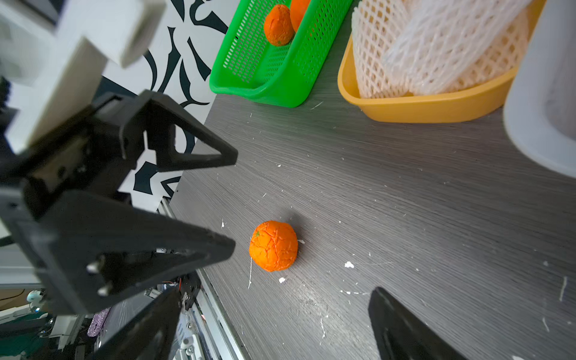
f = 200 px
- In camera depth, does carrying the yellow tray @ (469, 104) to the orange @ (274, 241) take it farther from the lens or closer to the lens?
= farther
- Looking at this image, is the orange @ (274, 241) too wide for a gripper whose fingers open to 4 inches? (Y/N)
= N.
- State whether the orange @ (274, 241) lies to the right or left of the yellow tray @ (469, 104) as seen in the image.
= left
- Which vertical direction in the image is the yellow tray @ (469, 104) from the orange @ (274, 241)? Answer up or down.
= up
